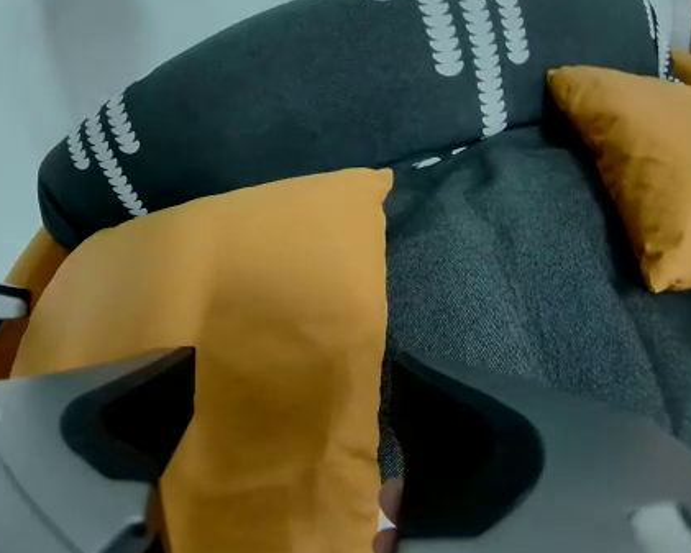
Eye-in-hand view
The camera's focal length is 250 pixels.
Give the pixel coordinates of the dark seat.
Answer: (507,251)
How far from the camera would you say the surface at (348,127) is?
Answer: Depth: 32 cm.
